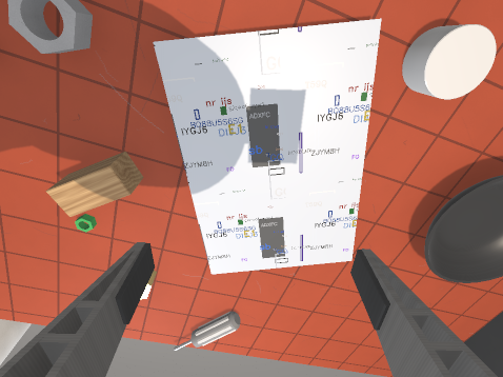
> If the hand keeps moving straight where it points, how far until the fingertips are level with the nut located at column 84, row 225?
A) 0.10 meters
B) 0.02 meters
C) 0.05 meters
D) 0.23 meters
A
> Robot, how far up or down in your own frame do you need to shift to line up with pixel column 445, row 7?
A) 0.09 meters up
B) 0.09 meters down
A
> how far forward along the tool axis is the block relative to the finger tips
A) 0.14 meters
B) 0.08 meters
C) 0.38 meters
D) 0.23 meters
B
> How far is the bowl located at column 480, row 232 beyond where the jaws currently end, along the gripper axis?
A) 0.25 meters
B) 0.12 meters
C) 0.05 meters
B
